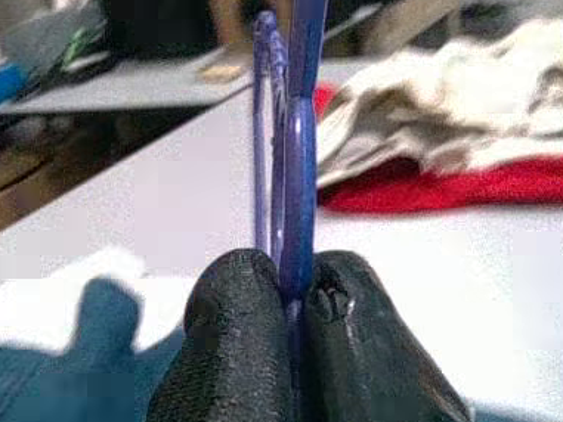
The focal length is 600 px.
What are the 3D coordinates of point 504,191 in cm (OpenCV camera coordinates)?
(19.8, -1.7, 55.4)

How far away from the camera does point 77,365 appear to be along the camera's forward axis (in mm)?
336

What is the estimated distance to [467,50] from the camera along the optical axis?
80.6 centimetres

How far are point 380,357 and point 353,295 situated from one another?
0.01m

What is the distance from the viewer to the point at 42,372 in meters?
0.32

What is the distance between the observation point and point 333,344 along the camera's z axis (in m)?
0.07

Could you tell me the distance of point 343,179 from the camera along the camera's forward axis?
0.64 meters

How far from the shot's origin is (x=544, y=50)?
0.79m

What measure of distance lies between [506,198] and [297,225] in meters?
0.51

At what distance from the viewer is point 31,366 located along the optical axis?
0.33m

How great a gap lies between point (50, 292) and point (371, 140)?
0.35 m

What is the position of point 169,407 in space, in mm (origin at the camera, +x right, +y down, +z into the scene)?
(-12, 22, 64)

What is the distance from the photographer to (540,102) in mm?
648

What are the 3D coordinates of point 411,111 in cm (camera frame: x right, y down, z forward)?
(13.3, -10.1, 63.5)

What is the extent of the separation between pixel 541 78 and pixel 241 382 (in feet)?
2.23

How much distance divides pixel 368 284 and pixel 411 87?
1.882ft

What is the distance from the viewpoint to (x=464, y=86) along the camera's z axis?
0.68 meters
